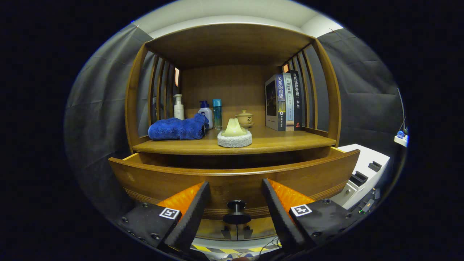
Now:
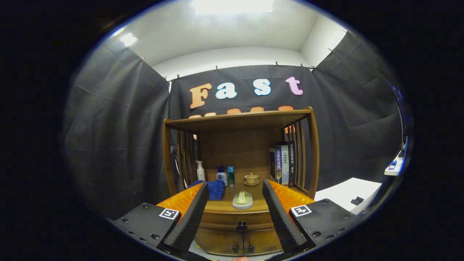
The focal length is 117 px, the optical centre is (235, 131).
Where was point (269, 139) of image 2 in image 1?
[265, 76]
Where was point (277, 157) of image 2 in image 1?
[279, 84]
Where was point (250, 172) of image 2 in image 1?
[242, 109]
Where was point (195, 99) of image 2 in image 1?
hidden
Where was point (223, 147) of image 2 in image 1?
[209, 82]
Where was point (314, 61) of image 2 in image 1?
[315, 34]
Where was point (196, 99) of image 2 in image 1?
hidden
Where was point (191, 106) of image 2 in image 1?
hidden
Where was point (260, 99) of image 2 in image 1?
hidden
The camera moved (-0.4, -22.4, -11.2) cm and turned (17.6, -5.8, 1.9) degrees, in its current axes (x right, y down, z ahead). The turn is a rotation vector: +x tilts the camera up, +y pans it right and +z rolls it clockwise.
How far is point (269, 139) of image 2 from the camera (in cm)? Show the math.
Same point in image 1: (265, 76)
Lens distortion: too large to triangulate
Depth by eye ≈ 71.0 cm
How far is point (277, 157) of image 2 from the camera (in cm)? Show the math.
Same point in image 1: (279, 84)
Lens distortion: too large to triangulate
Depth by eye ≈ 50.9 cm
